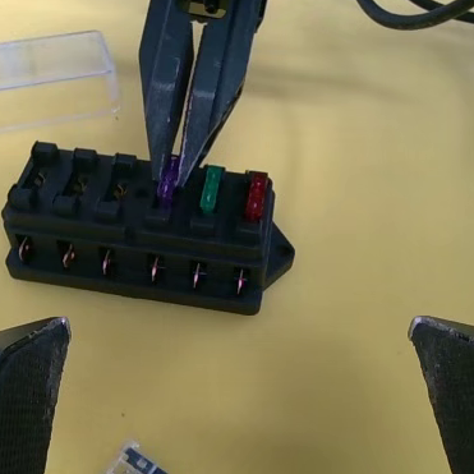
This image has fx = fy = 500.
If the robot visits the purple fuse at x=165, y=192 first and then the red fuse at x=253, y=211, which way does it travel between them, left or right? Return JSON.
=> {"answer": "right"}
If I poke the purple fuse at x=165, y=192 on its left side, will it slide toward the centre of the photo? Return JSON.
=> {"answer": "yes"}
